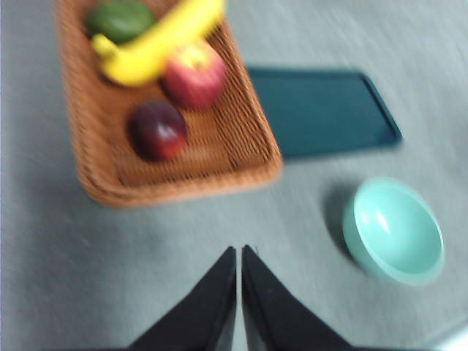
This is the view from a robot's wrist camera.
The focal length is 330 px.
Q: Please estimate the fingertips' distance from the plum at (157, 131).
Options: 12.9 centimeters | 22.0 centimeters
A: 22.0 centimeters
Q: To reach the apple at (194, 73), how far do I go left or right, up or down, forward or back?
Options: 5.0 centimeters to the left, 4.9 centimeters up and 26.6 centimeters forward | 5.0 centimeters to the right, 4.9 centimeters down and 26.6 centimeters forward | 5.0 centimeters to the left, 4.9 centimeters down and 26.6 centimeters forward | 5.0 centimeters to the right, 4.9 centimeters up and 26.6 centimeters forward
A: 5.0 centimeters to the left, 4.9 centimeters up and 26.6 centimeters forward
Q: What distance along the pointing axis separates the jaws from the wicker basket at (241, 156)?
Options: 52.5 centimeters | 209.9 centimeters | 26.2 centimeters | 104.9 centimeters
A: 26.2 centimeters
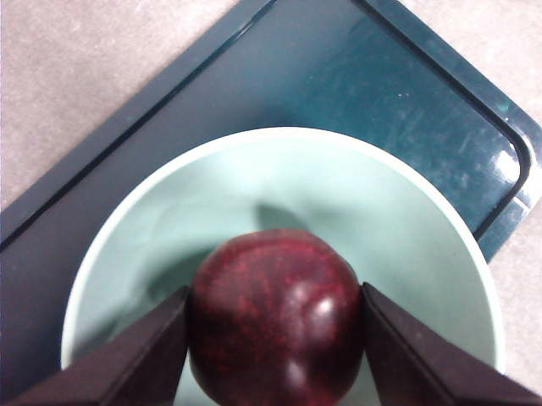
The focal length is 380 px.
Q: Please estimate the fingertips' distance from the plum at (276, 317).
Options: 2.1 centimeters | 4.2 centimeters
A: 2.1 centimeters
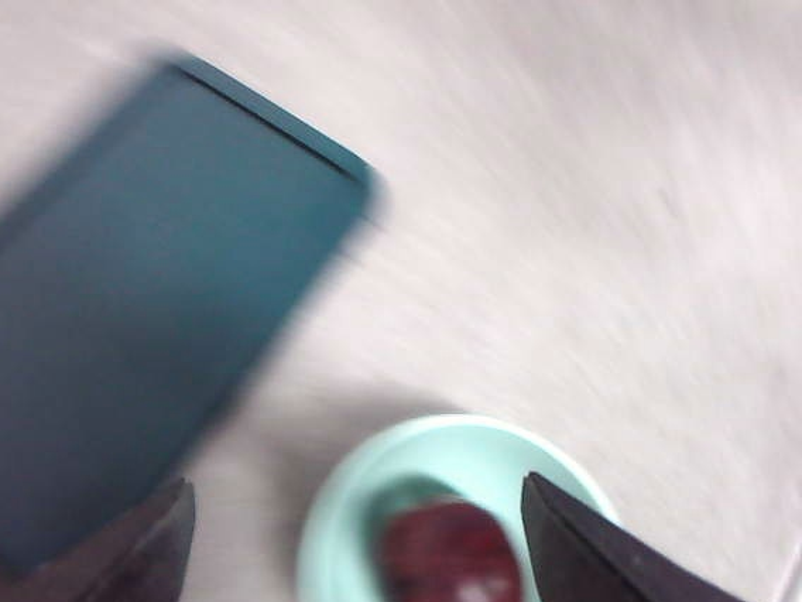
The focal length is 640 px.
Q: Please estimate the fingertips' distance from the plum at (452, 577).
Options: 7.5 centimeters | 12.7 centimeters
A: 12.7 centimeters
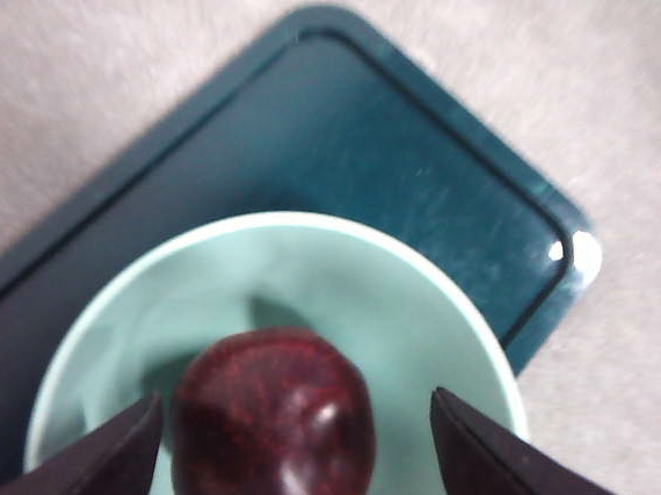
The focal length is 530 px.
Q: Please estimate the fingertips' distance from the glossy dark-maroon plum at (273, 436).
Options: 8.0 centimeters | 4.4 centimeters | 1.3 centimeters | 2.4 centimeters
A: 1.3 centimeters
